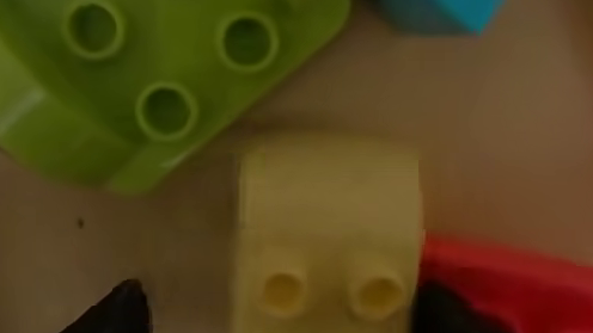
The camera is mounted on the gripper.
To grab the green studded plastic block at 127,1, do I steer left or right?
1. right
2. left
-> 2
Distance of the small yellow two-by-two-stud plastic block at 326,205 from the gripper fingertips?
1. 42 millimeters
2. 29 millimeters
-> 2
